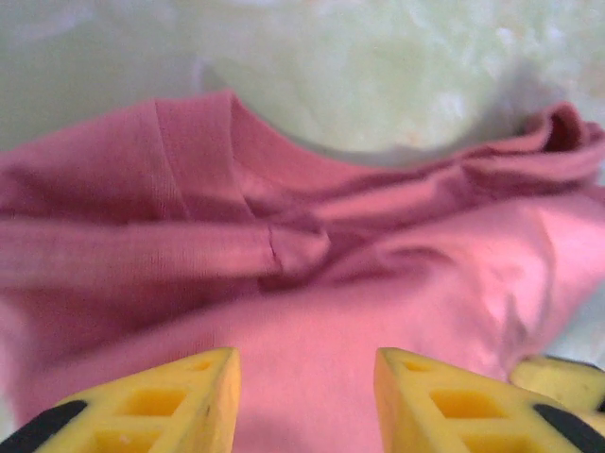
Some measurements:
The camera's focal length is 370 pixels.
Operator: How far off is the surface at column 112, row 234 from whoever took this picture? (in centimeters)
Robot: The depth is 10.0 centimeters.
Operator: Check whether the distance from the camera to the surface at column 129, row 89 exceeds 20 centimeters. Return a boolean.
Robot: false
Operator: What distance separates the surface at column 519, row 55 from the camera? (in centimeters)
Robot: About 18.3 centimeters from the camera.
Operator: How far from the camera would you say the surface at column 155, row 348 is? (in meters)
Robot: Around 0.103 meters.
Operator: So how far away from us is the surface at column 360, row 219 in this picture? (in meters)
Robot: Approximately 0.143 meters.
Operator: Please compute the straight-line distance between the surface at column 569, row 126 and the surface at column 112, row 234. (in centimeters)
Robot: Close to 20.7 centimeters.
